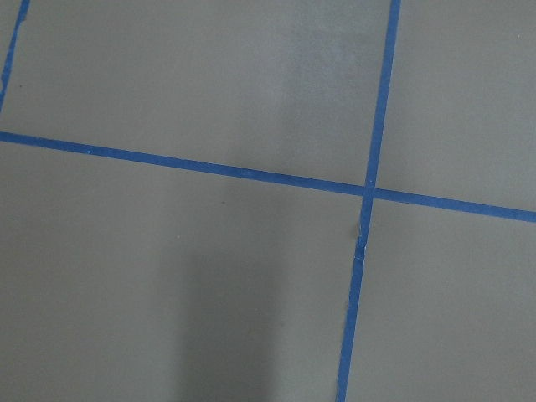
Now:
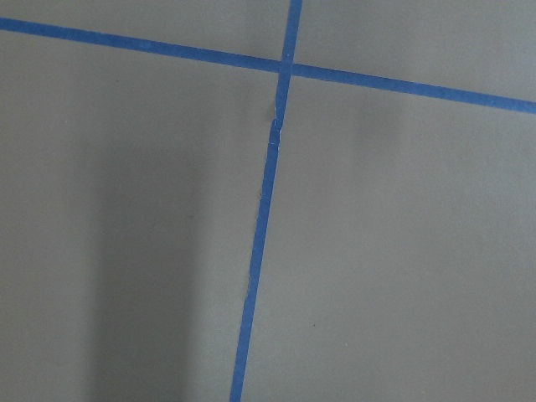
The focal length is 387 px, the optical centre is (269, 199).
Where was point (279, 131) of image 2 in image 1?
[364, 248]
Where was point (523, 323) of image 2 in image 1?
out of view
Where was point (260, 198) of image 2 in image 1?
[346, 309]
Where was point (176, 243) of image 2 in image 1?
[268, 350]
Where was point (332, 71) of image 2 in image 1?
[410, 195]
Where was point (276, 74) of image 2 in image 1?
[360, 198]
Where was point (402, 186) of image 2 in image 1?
[482, 300]
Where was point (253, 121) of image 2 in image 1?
[340, 238]
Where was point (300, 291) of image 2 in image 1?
out of view
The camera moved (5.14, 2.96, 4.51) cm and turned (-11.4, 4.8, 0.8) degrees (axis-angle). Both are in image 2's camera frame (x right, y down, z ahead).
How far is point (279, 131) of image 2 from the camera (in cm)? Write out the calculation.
Match in image 1: (364, 248)
Lens distortion: small
Without the rotation = (364, 248) rotated by (11.4, -4.8, -0.8) degrees = (330, 169)
Shift in x = 330 - 279 = 51 px
Pixels from centre = 330 - 269 = 61 px
Depth = (focal length * move right - pixels from centre * move ahead) / shift = (387 * 5.14 - 61 * 4.51) / 51 = (1989.18 - 275.11) / 51 = 1714.07 / 51 = 33.6 cm
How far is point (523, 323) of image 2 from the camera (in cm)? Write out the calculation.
Match in image 1: out of view, so can't triangulate
Depth by eye ~ 36.0 cm
